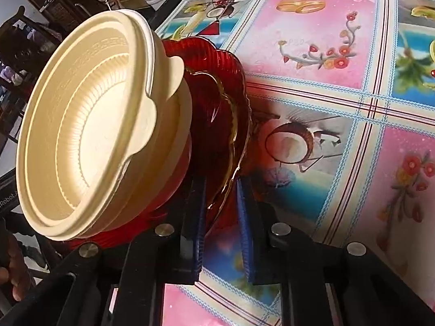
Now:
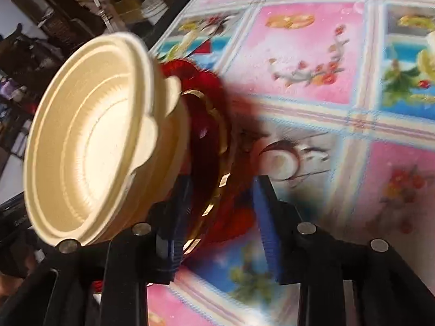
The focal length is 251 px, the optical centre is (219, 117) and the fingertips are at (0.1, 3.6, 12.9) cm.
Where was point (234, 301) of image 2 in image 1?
[237, 290]
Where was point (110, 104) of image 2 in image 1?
[109, 85]
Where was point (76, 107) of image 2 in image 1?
[73, 88]
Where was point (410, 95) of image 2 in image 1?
[422, 83]
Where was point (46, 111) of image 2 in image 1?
[42, 91]
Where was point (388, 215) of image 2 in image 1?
[401, 202]
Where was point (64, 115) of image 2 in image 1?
[60, 96]
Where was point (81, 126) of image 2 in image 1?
[78, 108]
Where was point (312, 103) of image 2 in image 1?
[324, 86]
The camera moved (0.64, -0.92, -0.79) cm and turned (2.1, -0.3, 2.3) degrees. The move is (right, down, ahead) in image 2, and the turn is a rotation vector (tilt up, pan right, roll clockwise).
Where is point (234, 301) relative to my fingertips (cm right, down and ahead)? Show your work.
In image 1: (237, 290)
Lens distortion: too large to triangulate
Depth ~ 12.5 cm
Right of the camera ~ 0.9 cm
Down from the camera ~ 11.5 cm
From the fingertips = (right, down, depth) - fingertips = (0.9, 11.5, 12.5) - (0.1, 3.6, 12.9) = (0.8, 7.9, -0.4) cm
Would the fingertips close on that exact spot? no
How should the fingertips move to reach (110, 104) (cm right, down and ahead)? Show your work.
In image 1: (109, 85)
Lens distortion: too large to triangulate
Depth ~ 18.5 cm
Right of the camera ~ -8.6 cm
Down from the camera ~ -1.0 cm
From the fingertips = (right, down, depth) - fingertips = (-8.6, -1.0, 18.5) - (0.1, 3.6, 12.9) = (-8.7, -4.6, 5.6) cm
Would the fingertips close on that exact spot? no
